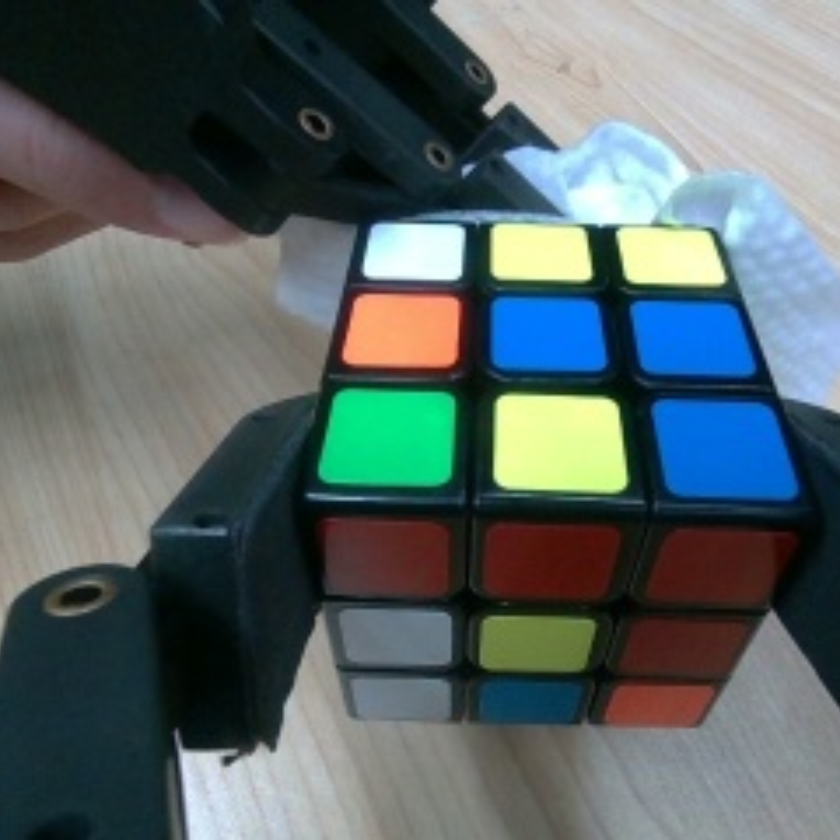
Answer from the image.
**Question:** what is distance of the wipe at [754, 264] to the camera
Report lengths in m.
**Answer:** about 0.129 m

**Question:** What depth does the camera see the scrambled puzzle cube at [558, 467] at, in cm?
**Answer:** about 7.8 cm

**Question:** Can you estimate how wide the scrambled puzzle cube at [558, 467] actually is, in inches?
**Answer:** about 2.0 in

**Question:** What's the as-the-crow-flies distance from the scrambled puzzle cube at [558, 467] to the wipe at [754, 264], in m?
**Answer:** about 0.072 m

